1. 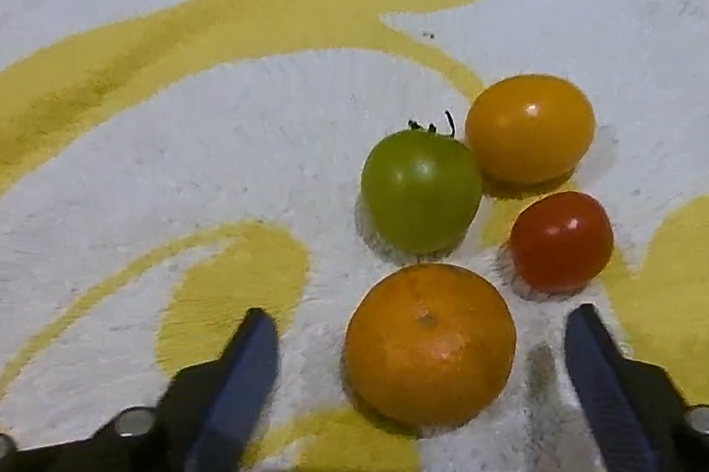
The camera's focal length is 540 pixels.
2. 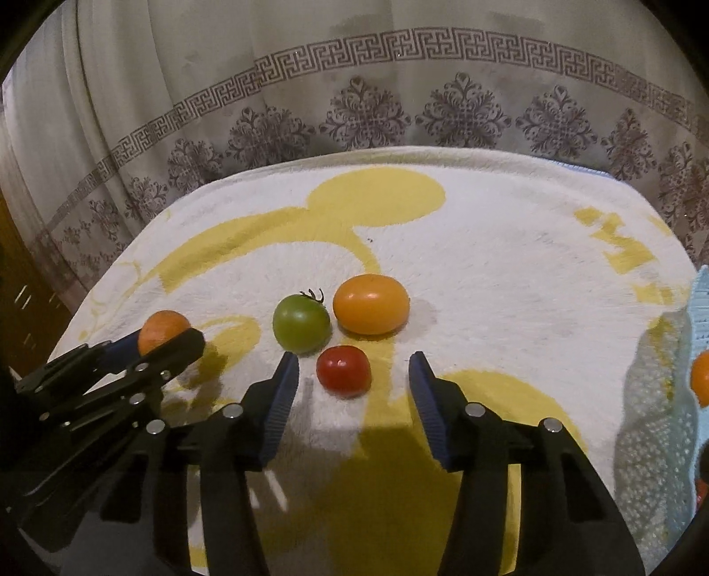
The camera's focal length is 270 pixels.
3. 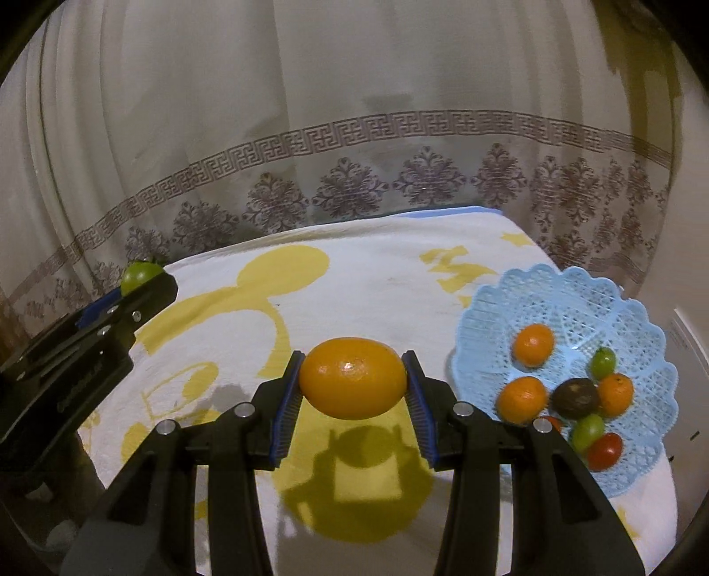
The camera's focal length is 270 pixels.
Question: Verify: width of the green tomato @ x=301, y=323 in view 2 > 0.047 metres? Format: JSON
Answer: {"result": false}

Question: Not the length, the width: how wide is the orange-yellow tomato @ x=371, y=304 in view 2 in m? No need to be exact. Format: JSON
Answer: {"result_m": 0.04}

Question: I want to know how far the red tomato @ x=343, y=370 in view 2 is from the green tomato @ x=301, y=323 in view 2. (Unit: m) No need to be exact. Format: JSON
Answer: {"result_m": 0.04}

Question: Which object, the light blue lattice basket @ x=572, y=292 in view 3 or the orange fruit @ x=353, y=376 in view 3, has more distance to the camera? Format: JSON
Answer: {"result": "light blue lattice basket"}

